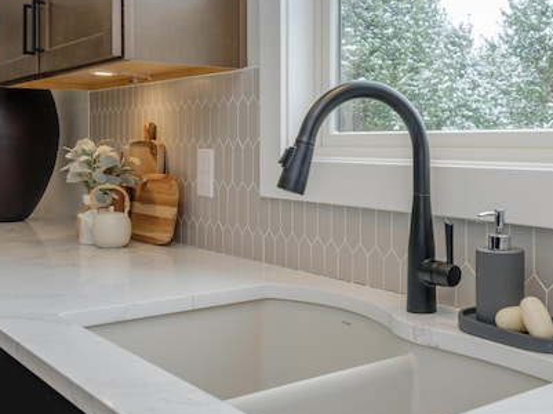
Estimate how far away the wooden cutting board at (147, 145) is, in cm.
218.4
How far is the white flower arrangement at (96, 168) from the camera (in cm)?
204.5
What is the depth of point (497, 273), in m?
1.096
